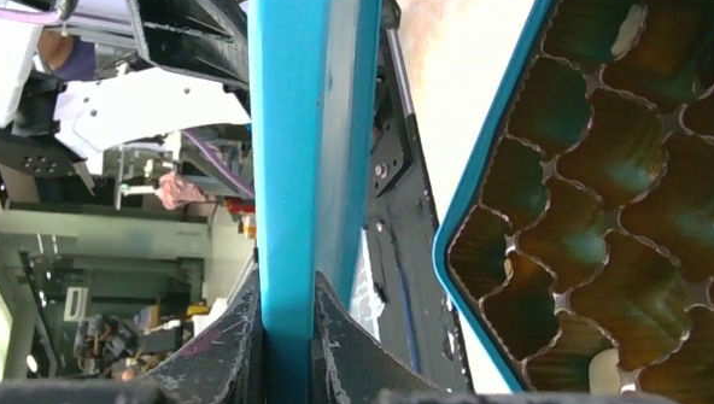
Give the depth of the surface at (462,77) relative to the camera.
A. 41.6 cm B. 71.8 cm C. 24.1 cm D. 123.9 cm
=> A
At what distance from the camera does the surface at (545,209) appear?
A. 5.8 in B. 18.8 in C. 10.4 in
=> C
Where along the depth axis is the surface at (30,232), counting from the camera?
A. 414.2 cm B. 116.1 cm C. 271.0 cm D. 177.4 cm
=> A
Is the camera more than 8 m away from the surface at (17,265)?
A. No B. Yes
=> A
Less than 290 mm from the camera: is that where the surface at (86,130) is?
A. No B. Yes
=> A
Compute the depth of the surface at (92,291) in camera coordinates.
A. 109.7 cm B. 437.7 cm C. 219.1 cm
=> B
